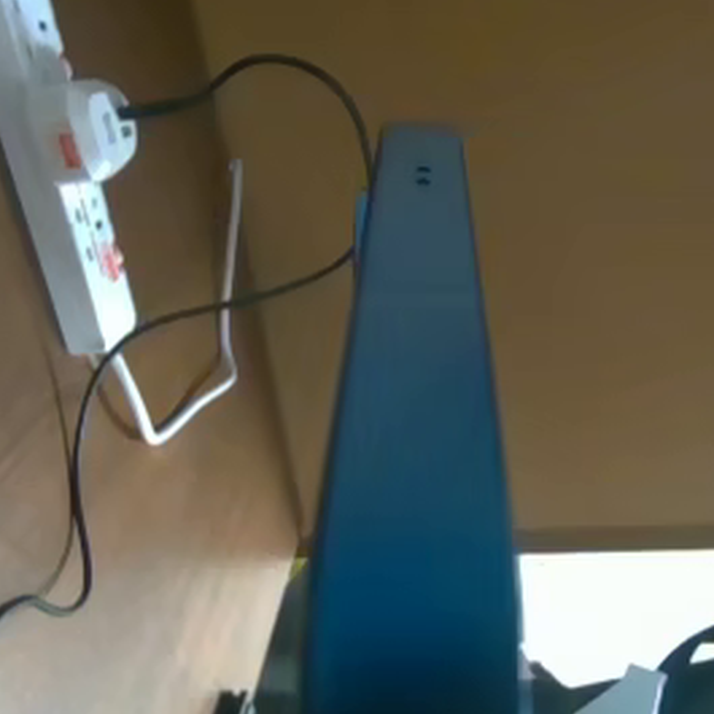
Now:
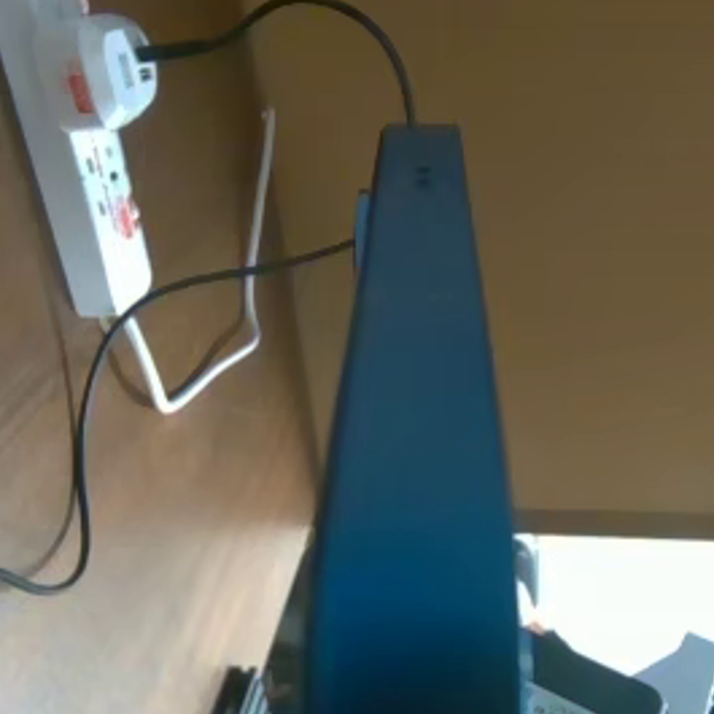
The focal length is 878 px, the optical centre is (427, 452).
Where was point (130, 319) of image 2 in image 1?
[117, 355]
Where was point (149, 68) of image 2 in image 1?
[129, 126]
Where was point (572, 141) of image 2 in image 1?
[521, 178]
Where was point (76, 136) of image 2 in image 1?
[65, 189]
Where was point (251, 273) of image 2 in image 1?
[227, 308]
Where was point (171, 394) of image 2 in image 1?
[157, 427]
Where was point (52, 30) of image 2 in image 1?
[41, 95]
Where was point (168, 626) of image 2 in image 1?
[162, 647]
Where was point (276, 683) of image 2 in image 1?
[266, 706]
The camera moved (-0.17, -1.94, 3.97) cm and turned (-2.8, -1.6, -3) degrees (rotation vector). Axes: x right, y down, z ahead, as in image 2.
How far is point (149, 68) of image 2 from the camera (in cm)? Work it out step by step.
Same point in image 1: (129, 126)
Lens distortion: small
Without the rotation = (129, 126) rotated by (2.8, 1.6, 3) degrees = (169, 65)
Parallax in x = 169 - 149 = 20 px
Pixels from centre = 169 - 427 = -258 px
Depth = (focal length * move right - pixels from centre * move ahead) / parallax = (878 * (-0.17) - (-258) * 3.97) / 20 = (-149.26 - (-1024.26)) / 20 = 875 / 20 = 43.8 cm
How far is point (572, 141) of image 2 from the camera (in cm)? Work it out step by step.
Same point in image 1: (521, 178)
Lens distortion: small
Without the rotation = (521, 178) rotated by (2.8, 1.6, 3) degrees = (563, 135)
Parallax in x = 563 - 572 = -9 px, too small to triangulate
Depth: about 77.8 cm
